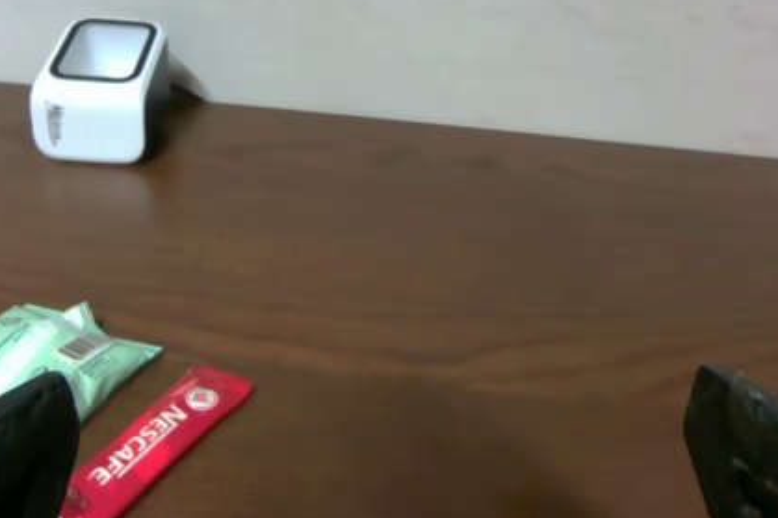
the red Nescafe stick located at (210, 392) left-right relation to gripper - Left.
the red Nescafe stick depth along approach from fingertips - 0.16 metres.
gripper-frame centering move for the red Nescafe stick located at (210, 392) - 0.08 metres left, then 0.14 metres down.
